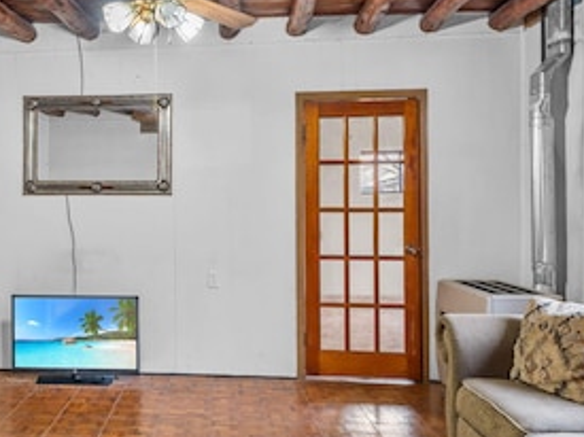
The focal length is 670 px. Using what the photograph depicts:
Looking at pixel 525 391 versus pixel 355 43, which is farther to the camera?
pixel 355 43

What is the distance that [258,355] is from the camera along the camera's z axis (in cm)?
507

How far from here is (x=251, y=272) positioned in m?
5.06

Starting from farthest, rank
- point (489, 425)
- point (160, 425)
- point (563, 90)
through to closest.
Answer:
point (563, 90) > point (160, 425) > point (489, 425)

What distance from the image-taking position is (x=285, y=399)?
4.47m

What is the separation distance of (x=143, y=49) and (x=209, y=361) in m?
2.43

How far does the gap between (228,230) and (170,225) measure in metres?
0.44

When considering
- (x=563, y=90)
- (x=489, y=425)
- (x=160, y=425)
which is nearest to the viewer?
(x=489, y=425)

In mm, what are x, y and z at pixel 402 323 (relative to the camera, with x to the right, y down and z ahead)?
(784, 782, 5158)

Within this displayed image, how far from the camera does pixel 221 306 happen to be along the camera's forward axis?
16.6ft

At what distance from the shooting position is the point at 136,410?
13.2 feet

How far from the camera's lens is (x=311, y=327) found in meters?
5.13

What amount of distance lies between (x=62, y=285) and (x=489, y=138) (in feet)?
11.0

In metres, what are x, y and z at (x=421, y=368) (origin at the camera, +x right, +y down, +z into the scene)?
(0.91, 1.10, 5.12)

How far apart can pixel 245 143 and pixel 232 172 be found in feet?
0.79

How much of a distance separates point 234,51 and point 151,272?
178 cm

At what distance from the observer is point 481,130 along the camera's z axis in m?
5.21

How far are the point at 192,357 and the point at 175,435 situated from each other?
1426 mm

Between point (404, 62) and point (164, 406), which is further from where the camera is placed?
point (404, 62)

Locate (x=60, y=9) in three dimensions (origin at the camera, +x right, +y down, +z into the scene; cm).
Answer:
(-149, -135, 416)

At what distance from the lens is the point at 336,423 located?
401cm

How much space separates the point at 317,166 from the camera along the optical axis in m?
5.12
